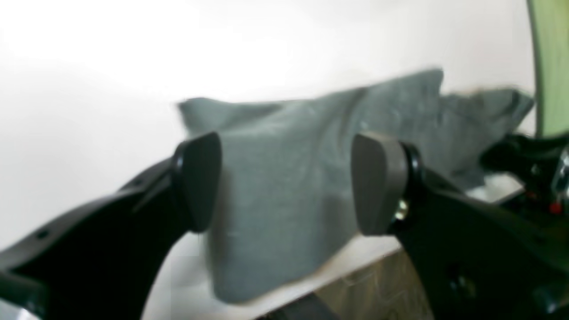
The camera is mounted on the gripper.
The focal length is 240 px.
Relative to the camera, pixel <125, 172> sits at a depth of 15.9 cm.
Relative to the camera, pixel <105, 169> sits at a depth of 15.4 cm.
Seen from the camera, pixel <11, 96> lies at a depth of 13.3 cm.
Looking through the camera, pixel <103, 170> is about 15.4 cm away.
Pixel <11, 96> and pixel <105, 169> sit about 6.1 cm from each other.
